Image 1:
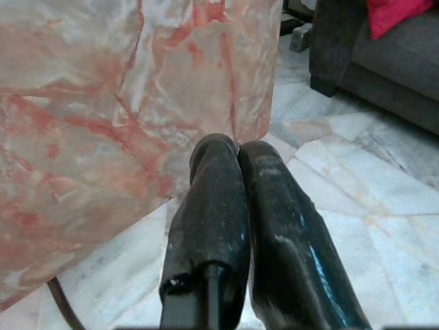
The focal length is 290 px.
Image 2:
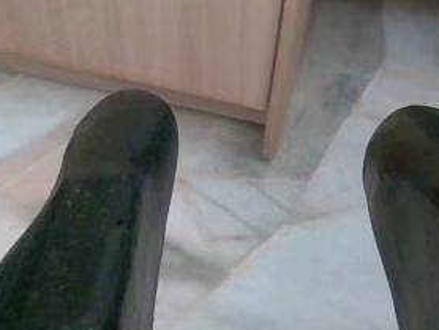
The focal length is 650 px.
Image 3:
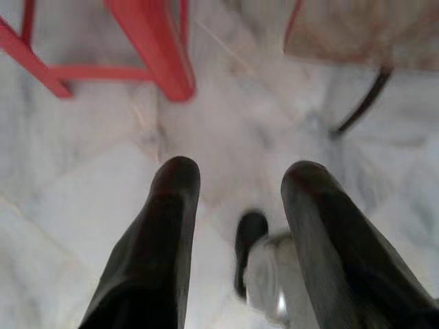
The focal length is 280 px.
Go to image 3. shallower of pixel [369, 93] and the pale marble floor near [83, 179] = Pixel [369, 93].
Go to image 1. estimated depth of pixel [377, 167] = 89 centimeters.
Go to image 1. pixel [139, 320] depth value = 62 centimeters.
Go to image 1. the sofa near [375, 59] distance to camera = 89 centimeters.
